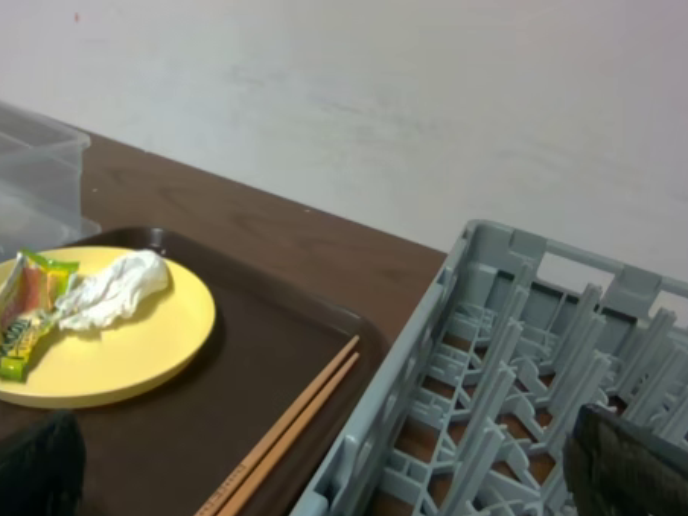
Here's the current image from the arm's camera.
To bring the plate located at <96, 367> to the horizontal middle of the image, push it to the right.
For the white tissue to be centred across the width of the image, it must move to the right.
